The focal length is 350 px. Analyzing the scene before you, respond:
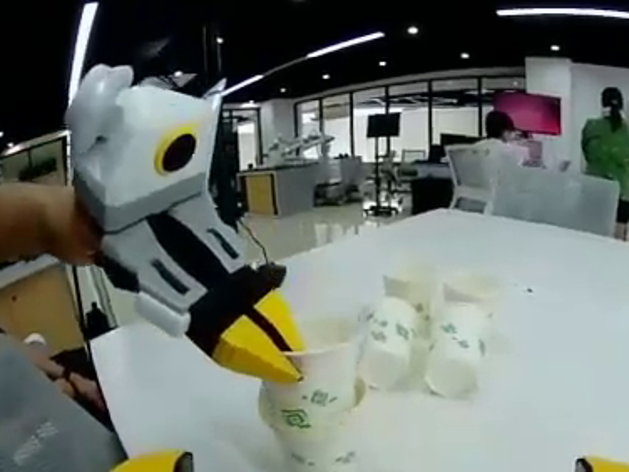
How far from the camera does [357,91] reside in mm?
5864

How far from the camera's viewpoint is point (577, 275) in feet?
1.870

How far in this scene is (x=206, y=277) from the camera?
7.78 inches

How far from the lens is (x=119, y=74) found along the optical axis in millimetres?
155

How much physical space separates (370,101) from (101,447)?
6.254m

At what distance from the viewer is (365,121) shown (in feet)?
19.484

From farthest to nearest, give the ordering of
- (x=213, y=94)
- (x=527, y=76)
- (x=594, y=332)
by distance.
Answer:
(x=527, y=76), (x=213, y=94), (x=594, y=332)

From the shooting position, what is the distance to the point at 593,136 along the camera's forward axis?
1768 millimetres

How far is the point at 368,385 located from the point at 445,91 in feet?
19.779

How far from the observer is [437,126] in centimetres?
548.2

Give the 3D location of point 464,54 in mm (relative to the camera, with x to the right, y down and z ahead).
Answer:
(2165, -2974, 4693)

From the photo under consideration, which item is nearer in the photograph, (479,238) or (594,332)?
(594,332)

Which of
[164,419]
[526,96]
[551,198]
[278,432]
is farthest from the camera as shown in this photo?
[526,96]

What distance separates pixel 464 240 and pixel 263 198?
4777 millimetres

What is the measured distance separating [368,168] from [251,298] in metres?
5.564

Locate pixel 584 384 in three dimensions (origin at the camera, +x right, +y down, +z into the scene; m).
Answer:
(0.293, 0.156, 0.277)

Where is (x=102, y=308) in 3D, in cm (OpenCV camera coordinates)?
(-124.0, 35.4, 174.5)

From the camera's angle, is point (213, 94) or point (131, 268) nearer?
point (131, 268)

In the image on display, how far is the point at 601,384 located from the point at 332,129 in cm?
610.1

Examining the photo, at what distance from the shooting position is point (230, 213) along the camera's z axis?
831 mm

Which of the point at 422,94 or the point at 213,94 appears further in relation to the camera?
the point at 422,94

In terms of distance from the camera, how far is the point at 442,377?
305 mm

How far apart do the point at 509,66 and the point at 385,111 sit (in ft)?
7.429
